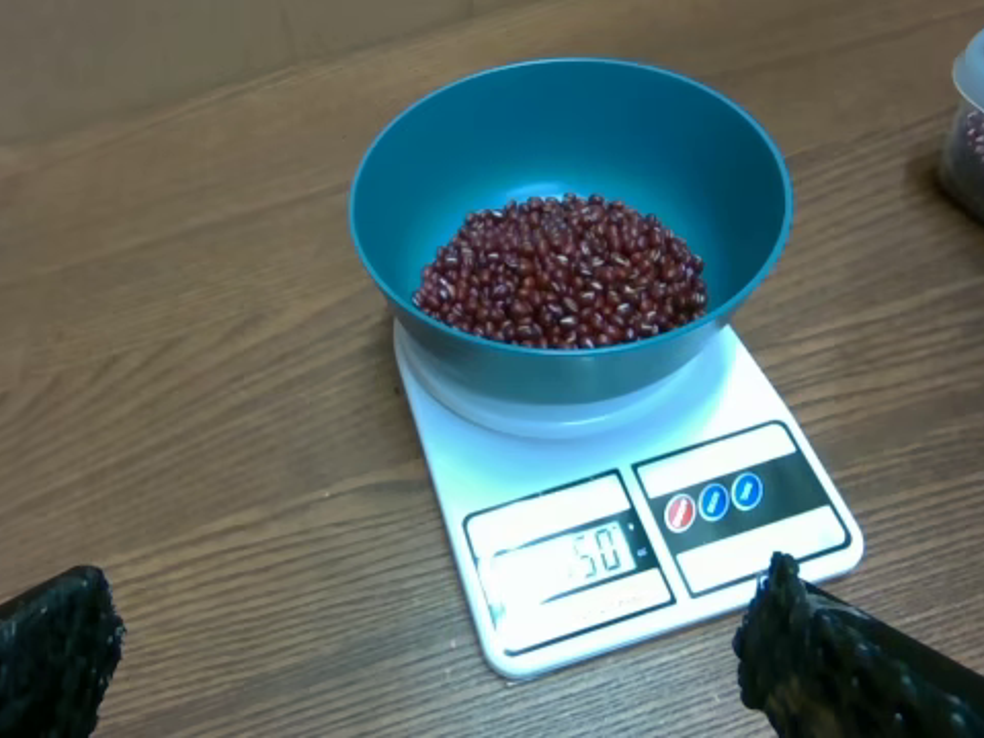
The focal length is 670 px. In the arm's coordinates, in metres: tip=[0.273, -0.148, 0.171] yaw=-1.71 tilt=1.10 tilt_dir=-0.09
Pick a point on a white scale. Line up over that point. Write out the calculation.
White scale: at (626, 503)
Where the gripper would land: below the picture
Gap right in the picture ≈ 0.059 m
Gap up in the picture ≈ 0.089 m
Picture right, in the arm's axes = (cos(yaw), sin(yaw)) = (cos(-1.71), sin(-1.71)) = (-0.139, -0.990)
Picture up, in the arm's axes = (-sin(yaw), cos(yaw)) = (0.990, -0.139)
Move = gap right × picture right + gap up × picture up = 0.059 × (-0.139, -0.990) + 0.089 × (0.990, -0.139) = (0.080, -0.071) m
Goal = tip + move = (0.273, -0.148) + (0.080, -0.071) = (0.353, -0.219) m
Length of the move = √(0.080² + (-0.071)²) = 0.107 m
Lined up before moving (within 0.02 m)? 0.107 ≥ 0.02, so no
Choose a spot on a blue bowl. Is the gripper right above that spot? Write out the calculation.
Blue bowl: at (552, 126)
Where the gripper would land: below the picture
Gap right in the picture ≈ 0.043 m
Gap up in the picture ≈ 0.261 m
Picture right, in the arm's axes = (cos(yaw), sin(yaw)) = (cos(-1.71), sin(-1.71)) = (-0.139, -0.990)
Picture up, in the arm's axes = (-sin(yaw), cos(yaw)) = (0.990, -0.139)
Move = gap right × picture right + gap up × picture up = 0.043 × (-0.139, -0.990) + 0.261 × (0.990, -0.139) = (0.252, -0.079) m
Goal = tip + move = (0.273, -0.148) + (0.252, -0.079) = (0.525, -0.227) m
Length of the move = √(0.252² + (-0.079)²) = 0.264 m
Lined up (within 0.02 m)? 0.264 ≥ 0.02, so no
